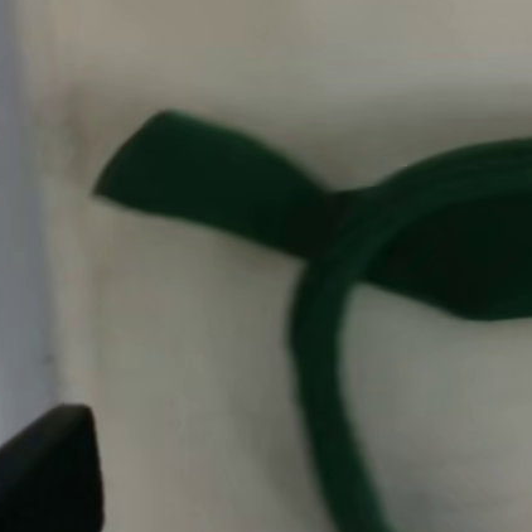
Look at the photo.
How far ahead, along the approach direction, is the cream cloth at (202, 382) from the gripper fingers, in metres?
Looks like 0.12m.

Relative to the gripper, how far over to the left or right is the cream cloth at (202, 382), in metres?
0.05m left or so.

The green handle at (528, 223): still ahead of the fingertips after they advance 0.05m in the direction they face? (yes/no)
Yes.

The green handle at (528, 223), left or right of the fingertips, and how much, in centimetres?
About 6cm right.

